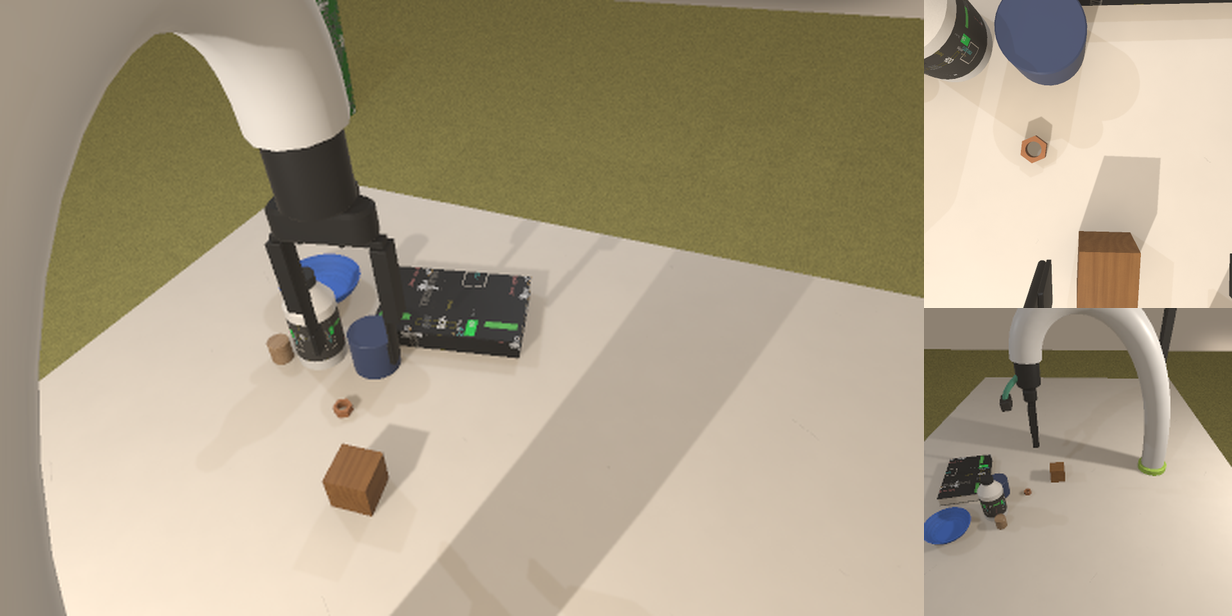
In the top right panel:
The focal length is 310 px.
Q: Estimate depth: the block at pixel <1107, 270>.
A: That's 8.7 inches.
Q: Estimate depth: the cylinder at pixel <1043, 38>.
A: That's 7.8 inches.
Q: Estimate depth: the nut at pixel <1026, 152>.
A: That's 9.8 inches.
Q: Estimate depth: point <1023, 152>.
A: That's 9.7 inches.
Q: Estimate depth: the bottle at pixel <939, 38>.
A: That's 6.7 inches.
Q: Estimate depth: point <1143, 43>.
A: That's 9.9 inches.
